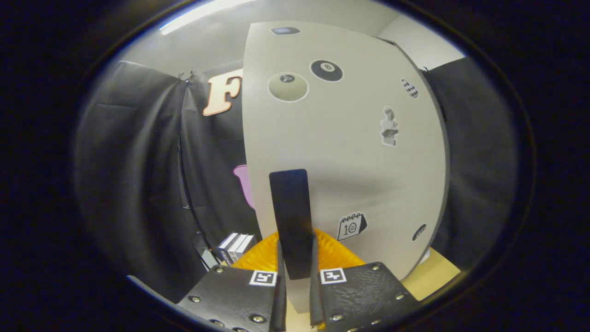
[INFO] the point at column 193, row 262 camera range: 0.67 metres
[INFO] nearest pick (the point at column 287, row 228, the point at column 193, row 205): the point at column 287, row 228
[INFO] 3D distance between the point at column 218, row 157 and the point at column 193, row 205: 0.40 metres
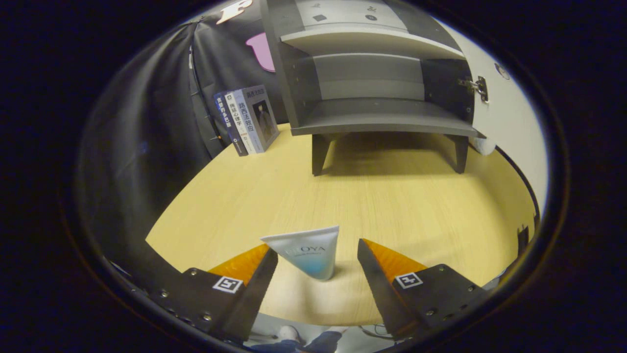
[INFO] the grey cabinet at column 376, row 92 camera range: 0.39 metres
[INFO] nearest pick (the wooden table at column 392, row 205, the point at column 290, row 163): the wooden table at column 392, row 205
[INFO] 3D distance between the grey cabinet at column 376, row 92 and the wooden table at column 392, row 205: 0.39 metres
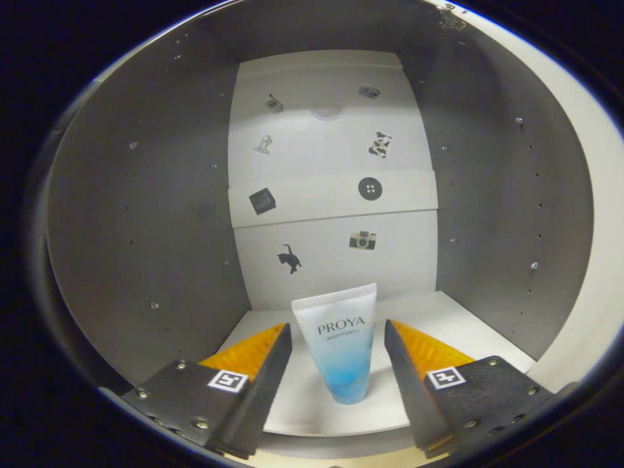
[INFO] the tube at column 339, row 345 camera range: 0.10 metres
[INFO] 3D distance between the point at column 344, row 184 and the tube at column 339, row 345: 0.28 metres
